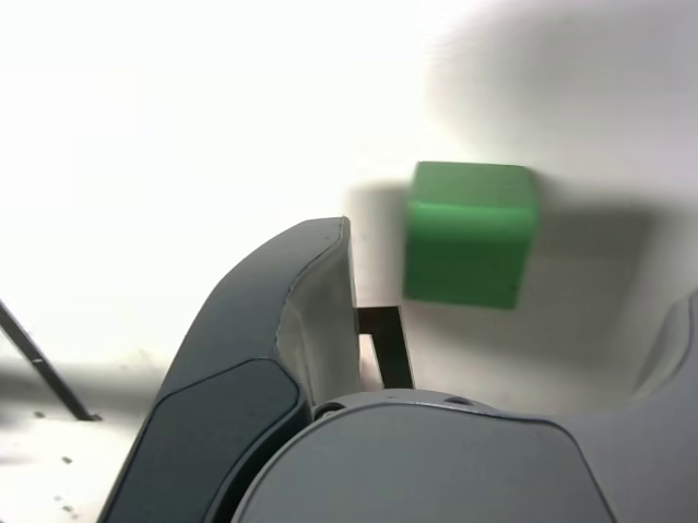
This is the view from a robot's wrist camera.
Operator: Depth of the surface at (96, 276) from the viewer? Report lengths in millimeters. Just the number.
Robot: 250
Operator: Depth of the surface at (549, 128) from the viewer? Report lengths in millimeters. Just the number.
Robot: 153
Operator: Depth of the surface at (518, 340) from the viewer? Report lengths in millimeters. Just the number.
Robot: 208
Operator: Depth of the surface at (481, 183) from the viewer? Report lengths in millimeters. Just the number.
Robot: 151
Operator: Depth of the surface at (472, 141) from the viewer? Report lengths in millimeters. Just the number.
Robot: 162
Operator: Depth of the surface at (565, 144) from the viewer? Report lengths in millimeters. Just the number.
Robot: 155
